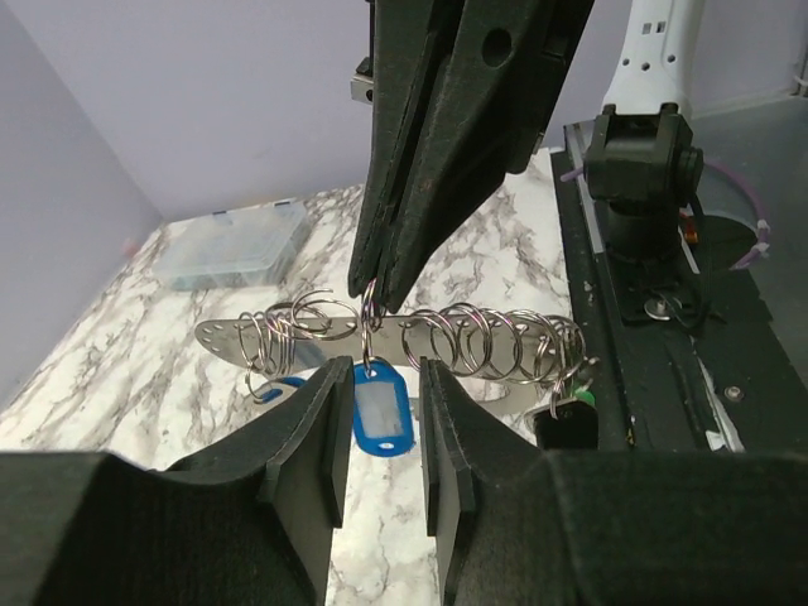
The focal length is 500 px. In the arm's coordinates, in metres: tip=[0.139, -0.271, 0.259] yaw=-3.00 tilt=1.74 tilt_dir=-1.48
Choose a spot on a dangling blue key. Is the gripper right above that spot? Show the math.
Dangling blue key: at (383, 417)
Where the gripper would land: (402, 404)
Error right in the image ≈ -0.007 m
Error up in the image ≈ -0.001 m
Image right, in the arm's axes = (cos(yaw), sin(yaw)) = (cos(-3.00), sin(-3.00)) = (-0.990, -0.141)
Image up, in the arm's axes = (-sin(yaw), cos(yaw)) = (0.141, -0.990)
Move = error right × image right + error up × image up = -0.007 × (-0.990, -0.141) + (-0.001) × (0.141, -0.990) = (0.007, 0.002) m
Target = tip + move = (0.139, -0.271) + (0.007, 0.002) = (0.146, -0.269) m
Distance to move = √(0.007² + 0.002²) = 0.007 m
Lined up (within 0.02 m)? 0.007 < 0.02, so yes
